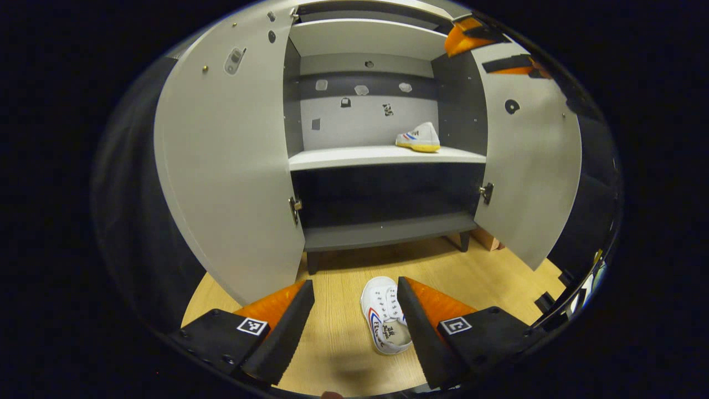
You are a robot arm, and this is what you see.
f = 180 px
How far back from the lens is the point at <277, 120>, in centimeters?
Around 24.4 cm.
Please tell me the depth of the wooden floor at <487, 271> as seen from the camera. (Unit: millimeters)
Roughly 361 mm.
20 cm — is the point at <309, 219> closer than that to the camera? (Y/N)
N
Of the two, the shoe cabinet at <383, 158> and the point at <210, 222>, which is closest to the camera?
Should be the point at <210, 222>.
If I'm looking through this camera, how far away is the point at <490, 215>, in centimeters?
About 33.9 cm.
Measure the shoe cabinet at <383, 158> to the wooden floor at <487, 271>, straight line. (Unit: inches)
The distance is about 18.0 in.
